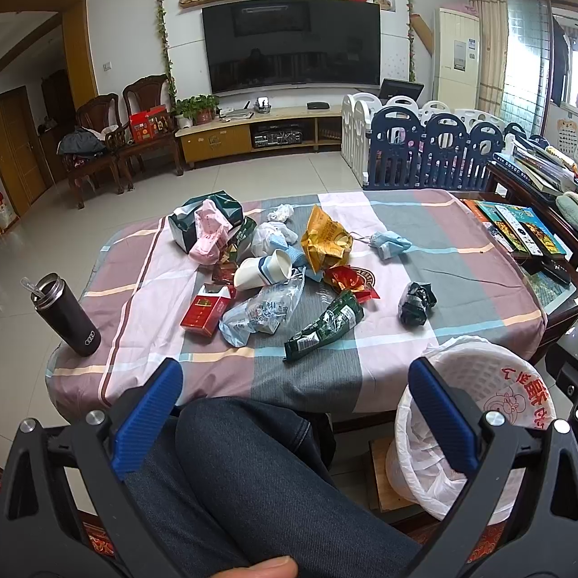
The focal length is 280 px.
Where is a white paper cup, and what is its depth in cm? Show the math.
Pixel: (256, 272)
Endpoints: (233, 278), (291, 262)
Apparent size = √((291 - 233)² + (278 - 262)²) = 60 px
Physical size ≈ 10.3 cm
Distance from the camera = focal length · physical size / apparent size = 280 · 10.3 / 60 = 48.1 cm
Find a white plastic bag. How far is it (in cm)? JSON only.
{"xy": [497, 378], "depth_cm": 35.9}
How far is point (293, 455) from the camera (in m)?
0.275
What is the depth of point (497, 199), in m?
0.749
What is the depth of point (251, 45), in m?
1.849
